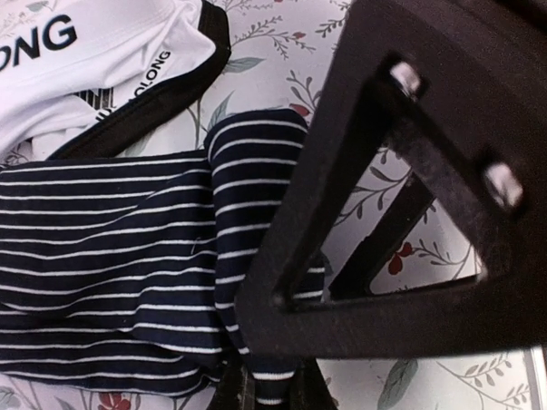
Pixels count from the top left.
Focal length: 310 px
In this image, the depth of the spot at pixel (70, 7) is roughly 4.0 in.
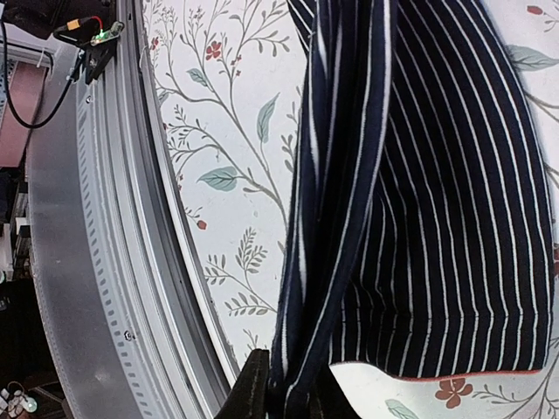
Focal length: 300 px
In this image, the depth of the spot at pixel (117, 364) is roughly 10.2 in.
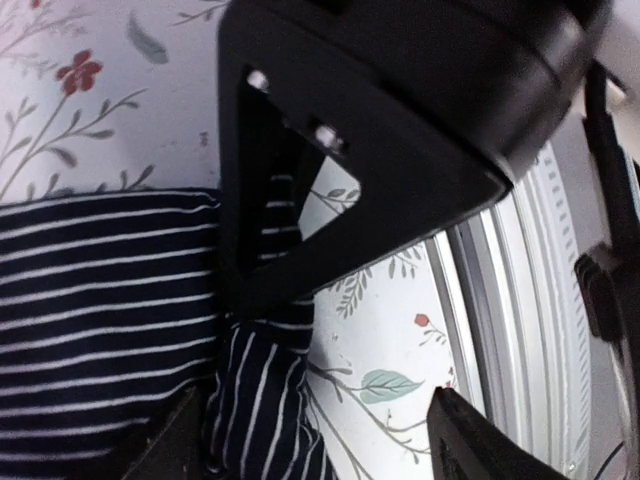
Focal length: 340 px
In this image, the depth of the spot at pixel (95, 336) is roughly 3.3 in.
